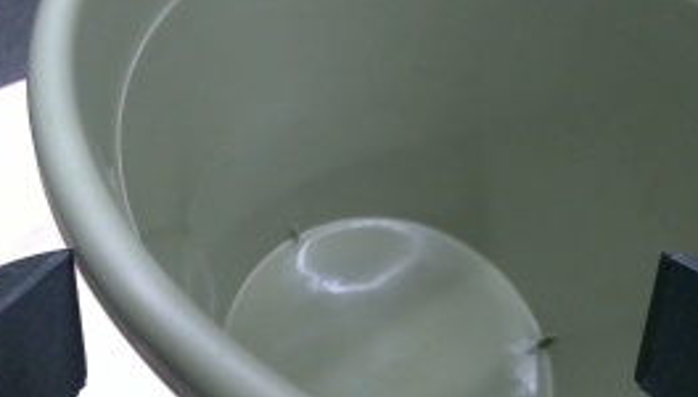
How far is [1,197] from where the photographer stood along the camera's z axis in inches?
12.56

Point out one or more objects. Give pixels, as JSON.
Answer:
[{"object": "pot", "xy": [384, 83]}]

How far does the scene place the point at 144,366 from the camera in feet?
0.880

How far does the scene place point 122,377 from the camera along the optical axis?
0.264 meters

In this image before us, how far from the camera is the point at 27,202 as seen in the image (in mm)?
319
